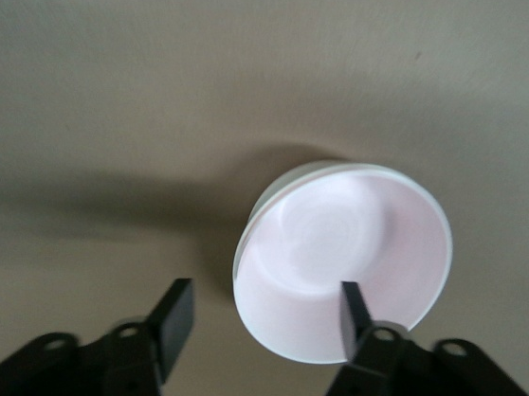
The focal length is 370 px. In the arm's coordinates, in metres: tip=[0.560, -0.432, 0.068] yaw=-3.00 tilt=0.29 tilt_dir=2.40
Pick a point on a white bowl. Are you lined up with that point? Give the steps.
White bowl: at (334, 223)
Where the gripper would land: (255, 258)
Offset right in the image ~ 0.050 m
Offset up in the image ~ 0.011 m
Image right, in the arm's axes = (cos(yaw), sin(yaw)) = (cos(-3.00), sin(-3.00)) = (-0.990, -0.141)
Image up, in the arm's axes = (-sin(yaw), cos(yaw)) = (0.141, -0.990)
Move = offset right * image right + offset up * image up = 0.050 * (-0.990, -0.141) + 0.011 * (0.141, -0.990) = (-0.048, -0.018) m
Goal = tip + move = (0.560, -0.432) + (-0.048, -0.018) = (0.512, -0.450) m
Length of the move = sqrt((-0.048)**2 + (-0.018)**2) = 0.051 m
Lined up (within 0.02 m)? 0.051 >= 0.02, so no
